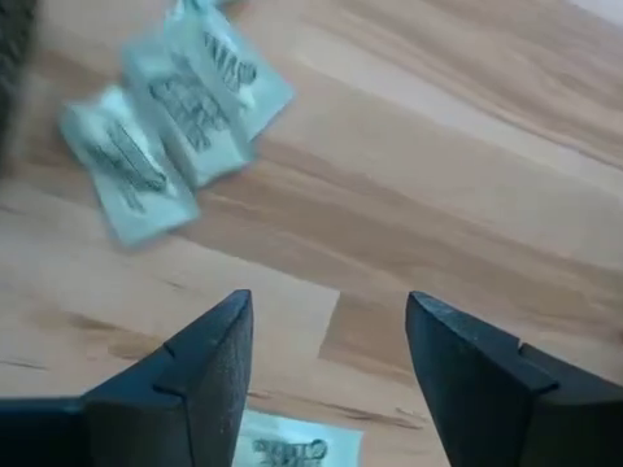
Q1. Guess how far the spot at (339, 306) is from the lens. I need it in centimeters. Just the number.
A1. 19.4

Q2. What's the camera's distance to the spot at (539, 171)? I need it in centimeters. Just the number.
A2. 20.7

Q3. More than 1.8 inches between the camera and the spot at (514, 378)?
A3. Yes.

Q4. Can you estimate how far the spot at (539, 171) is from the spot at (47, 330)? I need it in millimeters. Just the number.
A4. 233

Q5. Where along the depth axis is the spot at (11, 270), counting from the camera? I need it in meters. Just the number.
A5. 0.169

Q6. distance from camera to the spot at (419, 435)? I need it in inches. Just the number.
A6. 8.1

